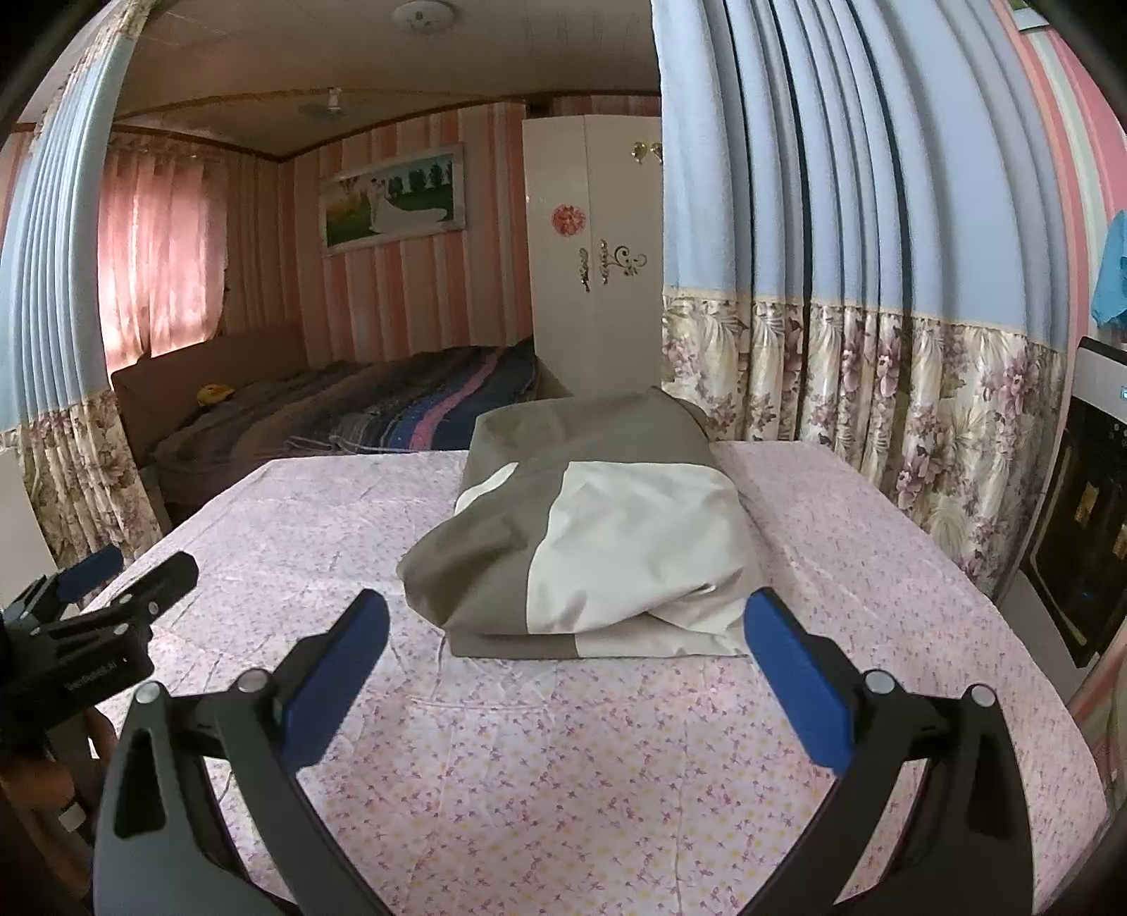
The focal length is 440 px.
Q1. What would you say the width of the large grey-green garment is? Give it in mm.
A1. 240 millimeters.

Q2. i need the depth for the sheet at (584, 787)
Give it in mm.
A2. 193 millimeters.

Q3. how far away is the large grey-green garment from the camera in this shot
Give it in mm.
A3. 291 millimeters.

